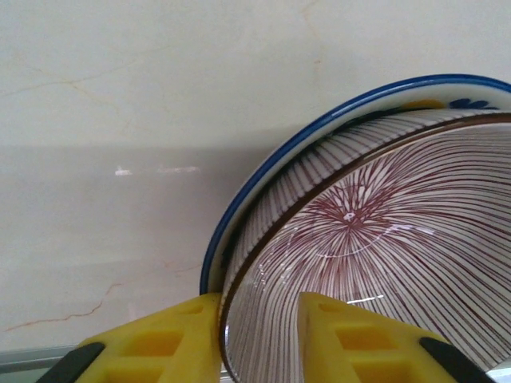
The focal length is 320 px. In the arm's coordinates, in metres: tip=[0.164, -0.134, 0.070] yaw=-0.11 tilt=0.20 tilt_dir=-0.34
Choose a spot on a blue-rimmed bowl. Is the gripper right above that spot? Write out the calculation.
Blue-rimmed bowl: at (423, 100)
Going straight down, the gripper lands at: (236, 211)
Error right in the image ≈ 0.044 m
Error up in the image ≈ 0.057 m
Image right, in the arm's axes = (cos(yaw), sin(yaw)) = (cos(-0.11), sin(-0.11)) = (0.994, -0.110)
Image up, in the arm's axes = (-sin(yaw), cos(yaw)) = (0.110, 0.994)
Move = error right × image right + error up × image up = 0.044 × (0.994, -0.110) + 0.057 × (0.110, 0.994) = (0.050, 0.052) m
Target = tip + move = (0.164, -0.134) + (0.050, 0.052) = (0.214, -0.082) m
Distance to move = √(0.050² + 0.052²) = 0.072 m
Lined up (within 0.02 m)? 0.072 ≥ 0.02, so no
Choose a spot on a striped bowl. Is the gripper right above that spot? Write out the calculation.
Striped bowl: at (384, 239)
Going straight down, the gripper lands at: (236, 211)
Error right in the image ≈ 0.061 m
Error up in the image ≈ -0.008 m
Image right, in the arm's axes = (cos(yaw), sin(yaw)) = (cos(-0.11), sin(-0.11)) = (0.994, -0.110)
Image up, in the arm's axes = (-sin(yaw), cos(yaw)) = (0.110, 0.994)
Move = error right × image right + error up × image up = 0.061 × (0.994, -0.110) + (-0.008) × (0.110, 0.994) = (0.060, -0.015) m
Target = tip + move = (0.164, -0.134) + (0.060, -0.015) = (0.224, -0.149) m
Distance to move = √(0.060² + (-0.015)²) = 0.062 m
Lined up (within 0.02 m)? 0.062 ≥ 0.02, so no
